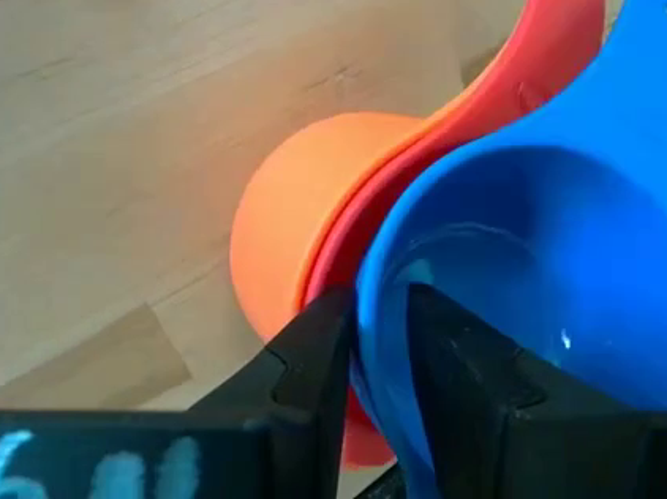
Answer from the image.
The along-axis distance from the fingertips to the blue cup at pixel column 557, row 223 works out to 2.5 centimetres.
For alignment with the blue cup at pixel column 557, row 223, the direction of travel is right.
